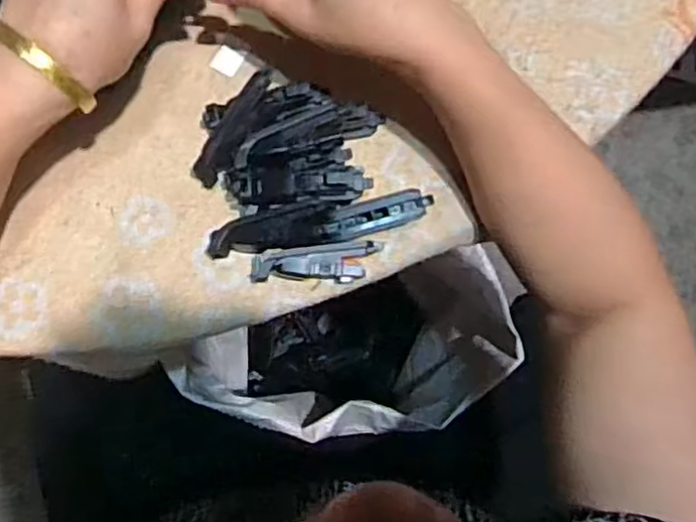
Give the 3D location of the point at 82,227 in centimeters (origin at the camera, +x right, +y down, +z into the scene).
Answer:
(-15.7, -2.0, 37.6)

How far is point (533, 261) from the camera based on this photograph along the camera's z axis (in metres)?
0.387

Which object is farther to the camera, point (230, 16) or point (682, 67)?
point (682, 67)

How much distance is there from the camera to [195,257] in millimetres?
381

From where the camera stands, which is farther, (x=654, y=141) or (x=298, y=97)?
(x=654, y=141)

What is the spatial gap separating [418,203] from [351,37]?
0.103 metres

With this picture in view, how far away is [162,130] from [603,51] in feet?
0.933

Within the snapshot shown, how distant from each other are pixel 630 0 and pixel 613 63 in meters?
0.045

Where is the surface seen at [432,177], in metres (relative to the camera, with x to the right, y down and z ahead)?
(0.052, -0.051, 0.403)

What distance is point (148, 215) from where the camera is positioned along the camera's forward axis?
0.381m

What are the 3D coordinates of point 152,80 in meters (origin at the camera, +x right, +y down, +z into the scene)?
(-0.119, -0.110, 0.391)

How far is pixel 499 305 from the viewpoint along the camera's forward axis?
2.082ft

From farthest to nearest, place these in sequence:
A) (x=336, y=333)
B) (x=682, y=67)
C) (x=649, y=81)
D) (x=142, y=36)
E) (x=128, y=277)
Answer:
1. (x=682, y=67)
2. (x=336, y=333)
3. (x=649, y=81)
4. (x=128, y=277)
5. (x=142, y=36)

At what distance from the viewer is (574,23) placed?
0.426 metres

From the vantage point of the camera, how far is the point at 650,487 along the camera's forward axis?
1.151 ft

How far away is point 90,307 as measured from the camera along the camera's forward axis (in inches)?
14.51

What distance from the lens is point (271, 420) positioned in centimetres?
55.1

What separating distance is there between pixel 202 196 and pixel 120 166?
5.3 cm

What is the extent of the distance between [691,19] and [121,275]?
0.397 metres

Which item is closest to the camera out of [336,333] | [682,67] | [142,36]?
[142,36]

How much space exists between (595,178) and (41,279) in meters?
0.322

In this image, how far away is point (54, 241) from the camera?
37.1 centimetres
